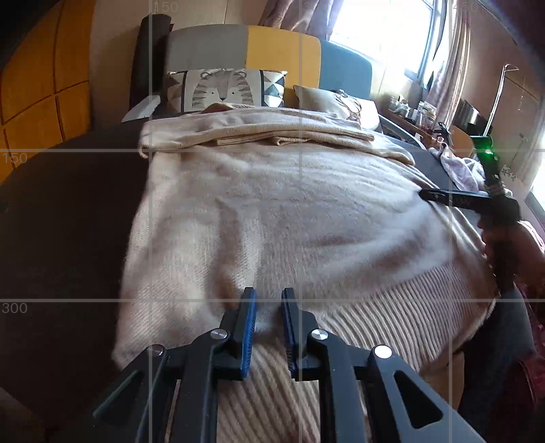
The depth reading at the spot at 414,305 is 12.4 centimeters.
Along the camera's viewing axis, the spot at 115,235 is 15.2 centimeters out.
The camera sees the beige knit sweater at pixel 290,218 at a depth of 17.0 centimeters.
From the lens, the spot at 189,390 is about 4.8 centimeters away.
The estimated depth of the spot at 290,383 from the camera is 8.7 centimeters.
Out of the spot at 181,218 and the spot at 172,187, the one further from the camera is the spot at 172,187.
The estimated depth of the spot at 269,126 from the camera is 25.5 centimeters.
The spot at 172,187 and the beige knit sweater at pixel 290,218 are 11.5 centimeters apart.
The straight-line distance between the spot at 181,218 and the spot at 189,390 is 13.4 centimeters.
